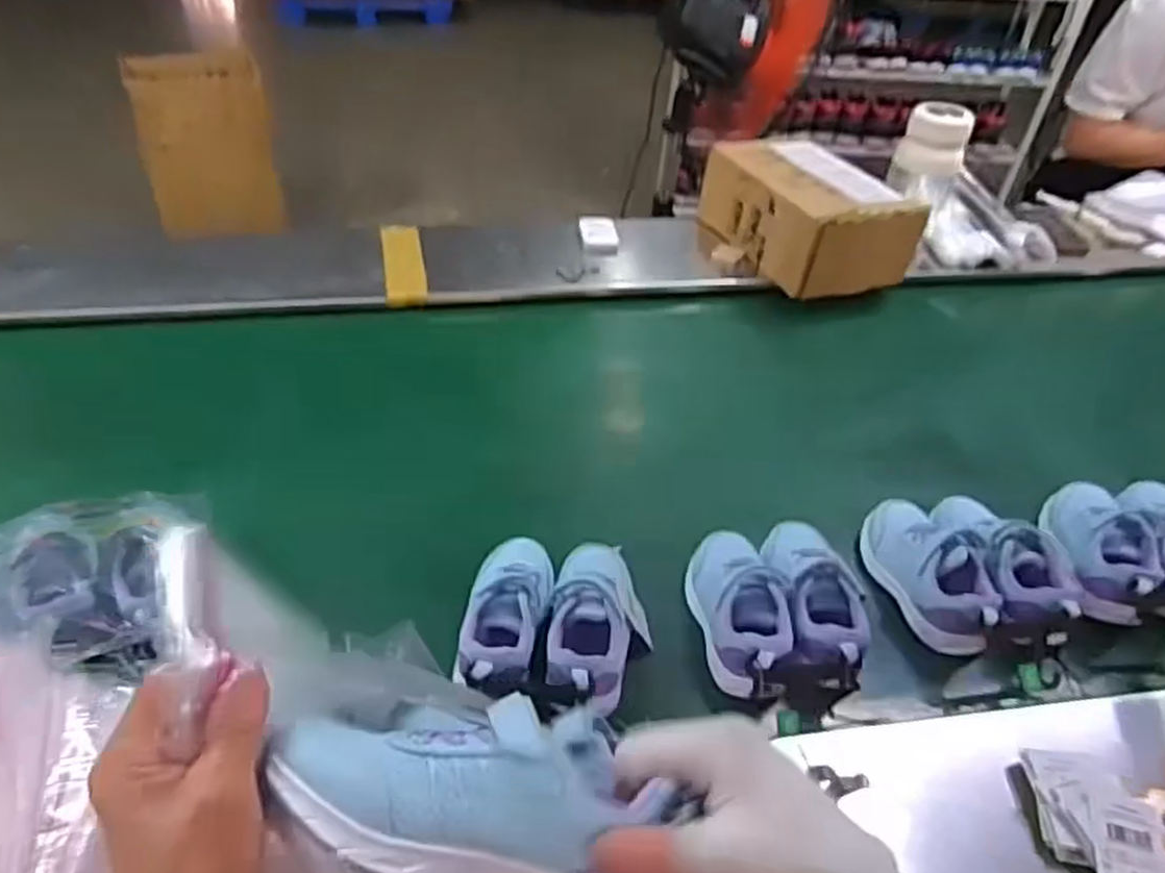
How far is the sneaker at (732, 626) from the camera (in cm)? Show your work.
Edge pixels: (712, 532), (767, 697)
True size across the line of sight ≈ 16.1 cm
Size in pixels = √((767 - 712)² + (697 - 532)²) = 174 px
Focal length ≈ 800 px
Distance = focal length · true size / size in pixels = 800 · 16.1 / 174 = 74.0 cm
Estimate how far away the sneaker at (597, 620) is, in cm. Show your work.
Edge pixels: (616, 547), (585, 706)
True size across the line of sight ≈ 14.4 cm
Size in pixels = √((616 - 585)² + (706 - 547)²) = 162 px
Distance = focal length · true size / size in pixels = 800 · 14.4 / 162 = 71.1 cm
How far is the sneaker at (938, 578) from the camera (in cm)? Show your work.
Edge pixels: (950, 499), (950, 657)
True size across the line of sight ≈ 15.5 cm
Size in pixels = 657 - 499 = 158 px
Distance = focal length · true size / size in pixels = 800 · 15.5 / 158 = 78.5 cm
